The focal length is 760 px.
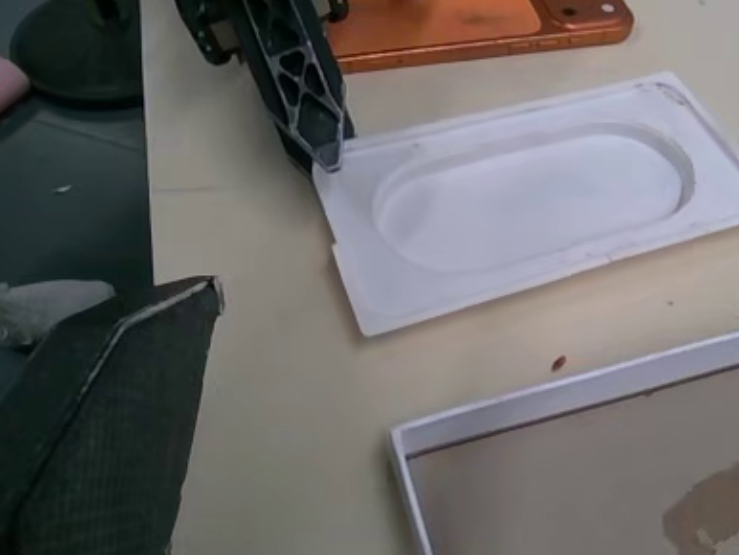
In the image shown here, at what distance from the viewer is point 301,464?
24.2cm

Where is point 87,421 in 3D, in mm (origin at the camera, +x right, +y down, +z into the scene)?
(-24, 12, 65)

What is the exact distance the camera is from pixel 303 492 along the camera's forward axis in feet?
0.771

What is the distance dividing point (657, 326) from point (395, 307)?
9.6cm

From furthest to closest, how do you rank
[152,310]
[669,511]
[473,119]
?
[473,119] → [669,511] → [152,310]

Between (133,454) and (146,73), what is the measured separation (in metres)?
0.332

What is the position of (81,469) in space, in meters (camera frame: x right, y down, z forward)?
(-0.024, 0.016, 0.064)

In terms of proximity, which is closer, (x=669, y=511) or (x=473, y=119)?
(x=669, y=511)

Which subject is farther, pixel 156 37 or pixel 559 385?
pixel 156 37

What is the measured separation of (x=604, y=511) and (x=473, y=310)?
8.7 centimetres

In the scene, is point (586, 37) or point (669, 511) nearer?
point (669, 511)

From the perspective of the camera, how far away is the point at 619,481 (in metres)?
0.226

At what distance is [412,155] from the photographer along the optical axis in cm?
30.8

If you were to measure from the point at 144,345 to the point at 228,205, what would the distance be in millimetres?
245

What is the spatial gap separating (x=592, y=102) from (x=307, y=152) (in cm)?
13.9

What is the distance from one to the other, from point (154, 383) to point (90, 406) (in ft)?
0.045

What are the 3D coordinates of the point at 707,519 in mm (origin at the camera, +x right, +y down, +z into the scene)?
(103, 74, 217)

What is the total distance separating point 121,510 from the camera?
0.234ft

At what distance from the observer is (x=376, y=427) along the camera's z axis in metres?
0.248

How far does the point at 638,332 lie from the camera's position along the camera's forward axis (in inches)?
10.28

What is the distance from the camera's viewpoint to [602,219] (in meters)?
0.296

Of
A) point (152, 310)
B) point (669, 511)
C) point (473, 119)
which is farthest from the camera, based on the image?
point (473, 119)

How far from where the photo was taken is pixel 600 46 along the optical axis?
36.4 centimetres
